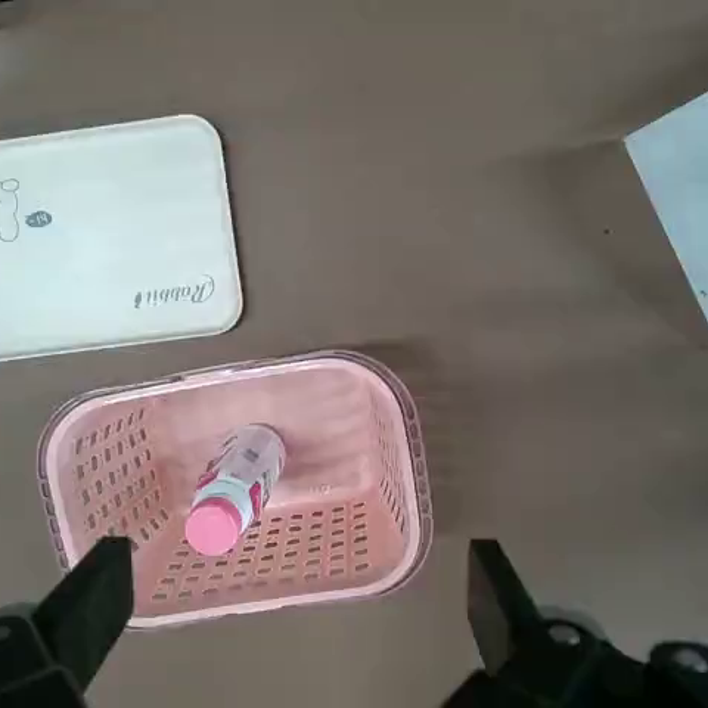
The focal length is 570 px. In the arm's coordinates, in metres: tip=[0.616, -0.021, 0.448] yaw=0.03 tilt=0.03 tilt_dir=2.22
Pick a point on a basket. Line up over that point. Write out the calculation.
Basket: at (398, 457)
Where the gripper would land: (342, 368)
Gap right in the picture ≈ 0.046 m
Gap up in the picture ≈ -0.052 m
Picture right, in the arm's axes = (cos(yaw), sin(yaw)) = (cos(0.03), sin(0.03)) = (1.000, 0.030)
Picture up, in the arm's axes = (-sin(yaw), cos(yaw)) = (-0.030, 1.000)
Move = gap right × picture right + gap up × picture up = 0.046 × (1.000, 0.030) + (-0.052) × (-0.030, 1.000) = (0.048, -0.051) m
Goal = tip + move = (0.616, -0.021) + (0.048, -0.051) = (0.664, -0.072) m
Distance to move = √(0.048² + (-0.051)²) = 0.070 m
Already lined up (within 0.02 m)? 0.070 ≥ 0.02, so no
